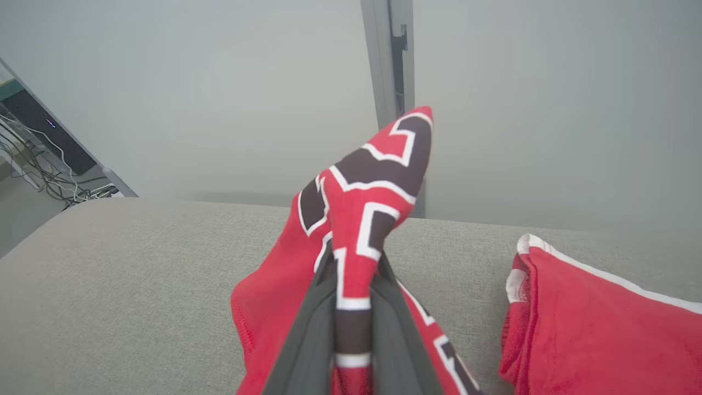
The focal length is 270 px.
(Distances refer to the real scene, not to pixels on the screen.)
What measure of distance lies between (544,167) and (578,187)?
2.99 inches

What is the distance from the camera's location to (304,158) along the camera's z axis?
606 mm

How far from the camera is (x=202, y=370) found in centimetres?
22.8

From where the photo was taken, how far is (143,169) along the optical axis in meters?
0.813

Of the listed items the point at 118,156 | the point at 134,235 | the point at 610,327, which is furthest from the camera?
the point at 118,156

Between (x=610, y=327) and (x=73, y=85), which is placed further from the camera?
(x=73, y=85)

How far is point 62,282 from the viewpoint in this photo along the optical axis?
368 millimetres

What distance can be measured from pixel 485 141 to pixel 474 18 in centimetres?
19.0

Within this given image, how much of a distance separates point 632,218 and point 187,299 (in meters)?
0.734

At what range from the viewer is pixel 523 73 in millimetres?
381

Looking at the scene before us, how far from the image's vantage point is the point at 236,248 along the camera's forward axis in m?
0.336

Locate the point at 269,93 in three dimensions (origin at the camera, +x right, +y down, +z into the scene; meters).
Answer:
(-0.154, -0.240, 0.514)

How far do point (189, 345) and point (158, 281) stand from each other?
0.388 ft

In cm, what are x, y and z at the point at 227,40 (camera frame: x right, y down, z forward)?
(-21.2, -31.0, 46.1)

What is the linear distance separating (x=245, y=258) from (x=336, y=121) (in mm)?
320

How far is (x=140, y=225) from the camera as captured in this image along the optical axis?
1.418 ft

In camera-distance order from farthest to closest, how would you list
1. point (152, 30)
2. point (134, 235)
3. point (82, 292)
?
1. point (152, 30)
2. point (134, 235)
3. point (82, 292)

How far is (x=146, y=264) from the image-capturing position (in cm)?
35.2

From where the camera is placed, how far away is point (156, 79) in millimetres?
561

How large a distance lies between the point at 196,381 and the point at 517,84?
53.3cm

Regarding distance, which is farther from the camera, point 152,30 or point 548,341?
point 152,30

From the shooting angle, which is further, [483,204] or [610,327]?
[483,204]

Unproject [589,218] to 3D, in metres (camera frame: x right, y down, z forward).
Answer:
(0.466, -0.002, 0.511)
